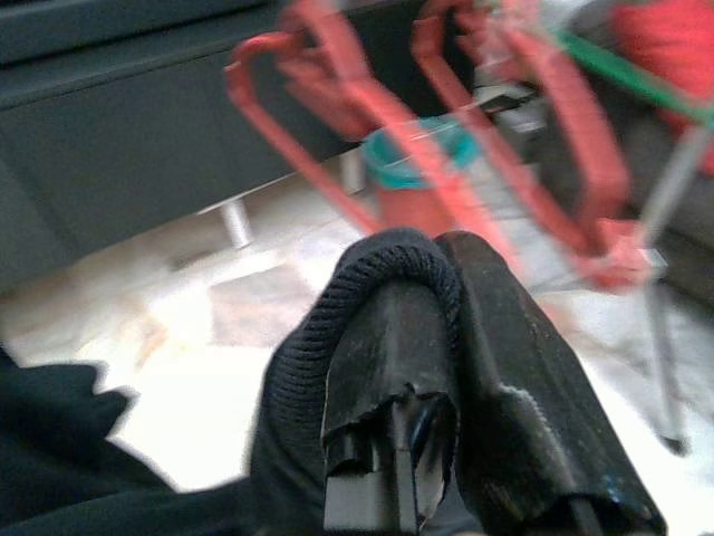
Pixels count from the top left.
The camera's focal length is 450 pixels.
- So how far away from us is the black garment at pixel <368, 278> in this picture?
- I'd say 6.9 centimeters.
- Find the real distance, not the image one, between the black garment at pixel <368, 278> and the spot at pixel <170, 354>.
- I get 106.7 centimeters.
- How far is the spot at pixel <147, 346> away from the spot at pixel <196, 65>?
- Around 62.8 centimeters.
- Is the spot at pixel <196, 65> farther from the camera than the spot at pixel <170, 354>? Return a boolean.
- false
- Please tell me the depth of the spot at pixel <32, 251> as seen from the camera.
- Looks like 89.9 centimeters.
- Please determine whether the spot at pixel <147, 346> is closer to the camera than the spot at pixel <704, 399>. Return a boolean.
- false
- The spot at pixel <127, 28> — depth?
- It's 91.1 centimeters away.
